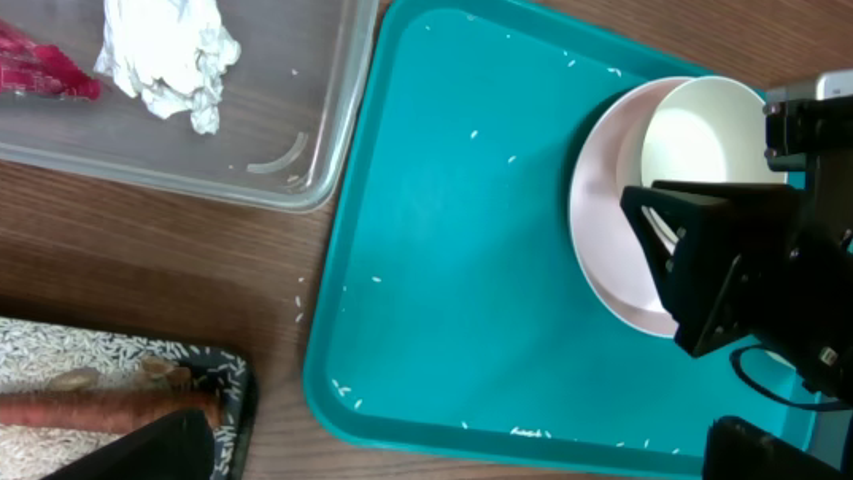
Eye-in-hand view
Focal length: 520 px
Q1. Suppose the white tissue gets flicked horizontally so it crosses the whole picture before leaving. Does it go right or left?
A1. right

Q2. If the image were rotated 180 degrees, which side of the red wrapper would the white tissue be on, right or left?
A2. left

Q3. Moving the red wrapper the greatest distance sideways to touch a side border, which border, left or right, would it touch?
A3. right

